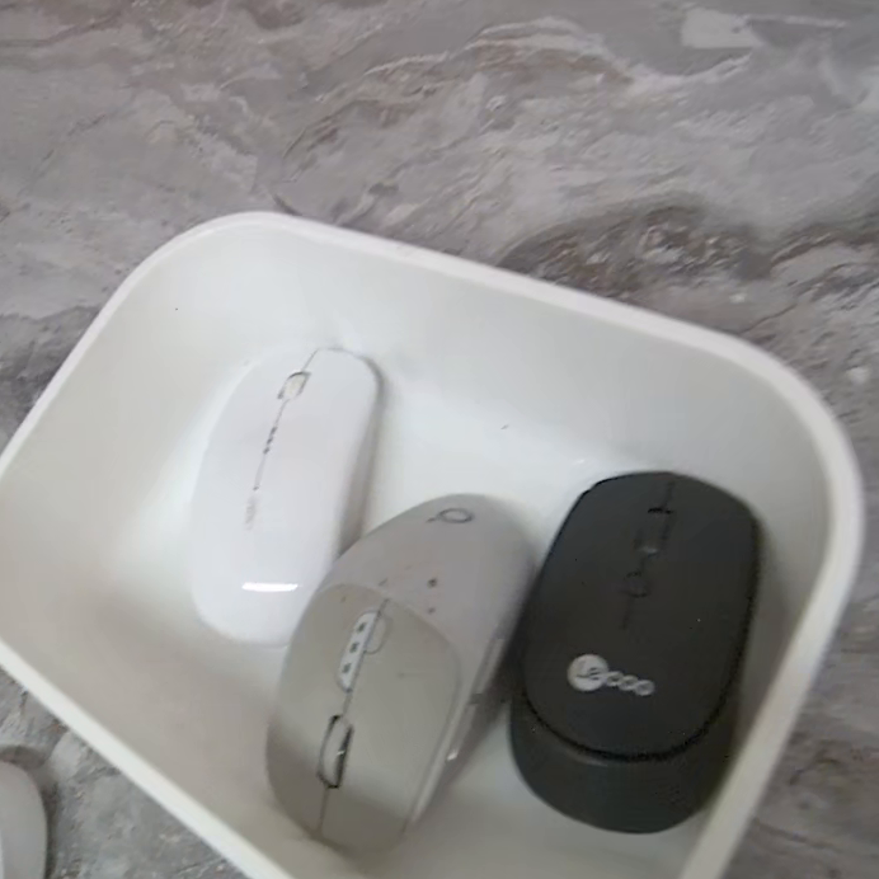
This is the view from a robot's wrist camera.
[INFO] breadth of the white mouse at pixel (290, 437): 0.059 meters
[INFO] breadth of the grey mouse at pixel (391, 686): 0.063 meters
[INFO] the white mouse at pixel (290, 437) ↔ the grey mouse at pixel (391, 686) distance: 0.100 meters
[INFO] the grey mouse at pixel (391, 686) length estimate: 0.109 meters
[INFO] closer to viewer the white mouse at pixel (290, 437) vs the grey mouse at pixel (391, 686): the grey mouse
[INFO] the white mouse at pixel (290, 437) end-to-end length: 0.109 meters
